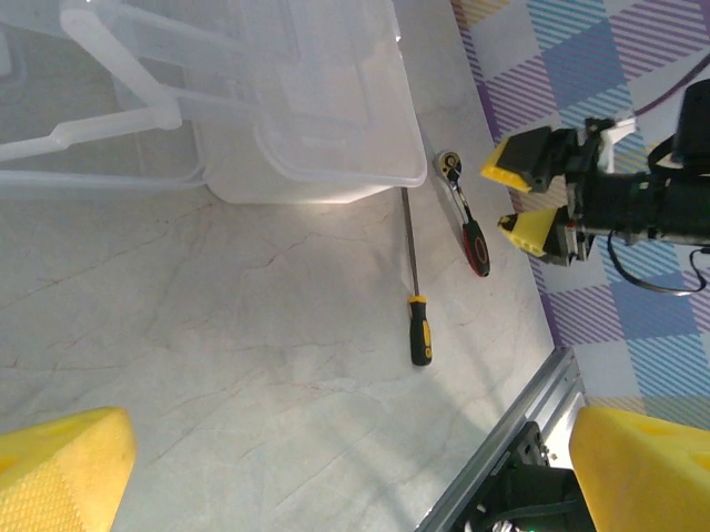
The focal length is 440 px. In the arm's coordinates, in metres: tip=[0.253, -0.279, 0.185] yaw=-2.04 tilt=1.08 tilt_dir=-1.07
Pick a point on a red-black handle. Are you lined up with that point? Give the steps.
Red-black handle: at (474, 241)
Spot straight below the gripper: (90, 432)
Error right in the picture ~ 0.345 m
Error up in the picture ~ 0.198 m
Picture right, in the arm's axes = (cos(yaw), sin(yaw)) = (cos(-2.04), sin(-2.04)) = (-0.452, -0.892)
Picture up, in the arm's axes = (-sin(yaw), cos(yaw)) = (0.892, -0.452)
Move = error right * picture right + error up * picture up = 0.345 * (-0.452, -0.892) + 0.198 * (0.892, -0.452) = (0.021, -0.397) m
New position = tip + move = (0.253, -0.279) + (0.021, -0.397) = (0.274, -0.676) m
Length of the move = sqrt(0.021**2 + (-0.397)**2) = 0.398 m
Lined up (within 0.02 m)? 0.398 >= 0.02, so no
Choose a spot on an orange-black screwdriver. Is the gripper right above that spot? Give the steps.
Orange-black screwdriver: at (419, 333)
Spot straight below the gripper: (90, 432)
Error right in the picture ~ 0.244 m
Error up in the picture ~ 0.081 m
Picture right, in the arm's axes = (cos(yaw), sin(yaw)) = (cos(-2.04), sin(-2.04)) = (-0.452, -0.892)
Picture up, in the arm's axes = (-sin(yaw), cos(yaw)) = (0.892, -0.452)
Move = error right * picture right + error up * picture up = 0.244 * (-0.452, -0.892) + 0.081 * (0.892, -0.452) = (-0.038, -0.254) m
New position = tip + move = (0.253, -0.279) + (-0.038, -0.254) = (0.215, -0.533) m
Length of the move = sqrt((-0.038)**2 + (-0.254)**2) = 0.257 m
Lined up (within 0.02 m)? 0.257 >= 0.02, so no
